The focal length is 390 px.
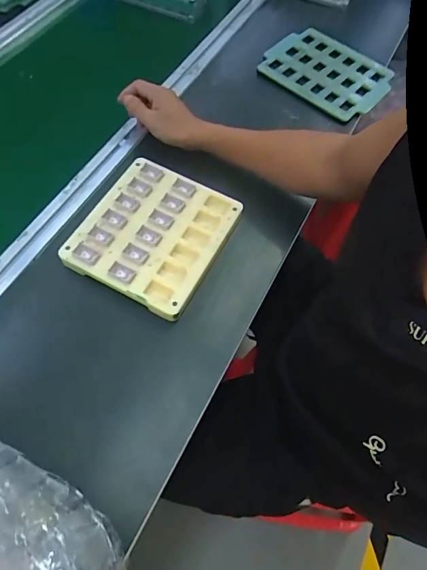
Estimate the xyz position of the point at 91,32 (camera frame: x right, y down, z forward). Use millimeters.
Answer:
(-265, -546, 844)

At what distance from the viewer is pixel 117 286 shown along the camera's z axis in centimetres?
49.7

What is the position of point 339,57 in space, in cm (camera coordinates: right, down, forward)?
(24.6, -44.3, 75.9)

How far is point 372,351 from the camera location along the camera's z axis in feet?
0.996

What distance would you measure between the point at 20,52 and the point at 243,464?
0.852m

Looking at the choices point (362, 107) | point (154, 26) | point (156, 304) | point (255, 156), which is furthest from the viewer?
point (154, 26)

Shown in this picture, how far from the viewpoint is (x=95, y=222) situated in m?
0.527

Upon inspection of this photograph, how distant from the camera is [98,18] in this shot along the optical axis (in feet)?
2.746

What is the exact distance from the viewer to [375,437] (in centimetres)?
29.1

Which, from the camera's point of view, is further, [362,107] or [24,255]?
[362,107]

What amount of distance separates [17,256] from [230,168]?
32.6 cm

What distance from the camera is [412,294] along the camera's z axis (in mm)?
261

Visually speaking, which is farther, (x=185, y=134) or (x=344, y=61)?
(x=344, y=61)

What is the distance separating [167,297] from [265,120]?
0.402m

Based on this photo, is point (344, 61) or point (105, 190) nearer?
point (105, 190)

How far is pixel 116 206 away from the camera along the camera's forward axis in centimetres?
54.2

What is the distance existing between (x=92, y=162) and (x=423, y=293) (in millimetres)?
521

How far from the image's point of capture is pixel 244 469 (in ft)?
1.692

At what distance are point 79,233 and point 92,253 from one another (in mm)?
36

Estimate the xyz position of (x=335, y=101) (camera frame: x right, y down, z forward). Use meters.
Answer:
(0.221, -0.333, 0.706)

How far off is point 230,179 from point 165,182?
9.5 cm

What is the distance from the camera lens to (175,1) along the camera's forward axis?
79.1 cm

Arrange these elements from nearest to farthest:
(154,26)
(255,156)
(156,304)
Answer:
(156,304)
(255,156)
(154,26)
